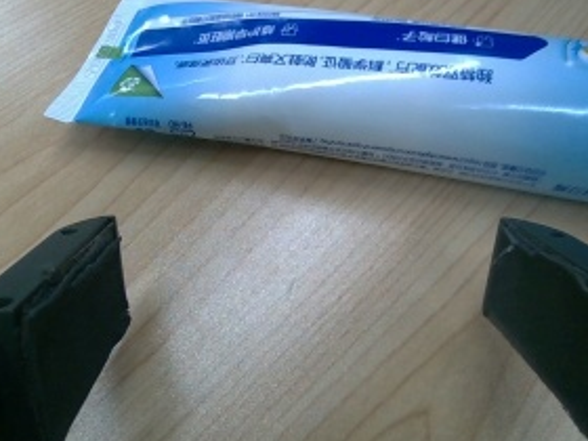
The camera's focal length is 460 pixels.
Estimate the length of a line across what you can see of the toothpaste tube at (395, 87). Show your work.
Real size ≈ 3.5 cm
Endpoints: (384, 164), (406, 22)
Apparent size = √((406 − 384)² + (164 − 22)²) = 144 px
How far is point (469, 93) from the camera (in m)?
0.103
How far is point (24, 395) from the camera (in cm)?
6.1
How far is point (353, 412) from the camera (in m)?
0.102
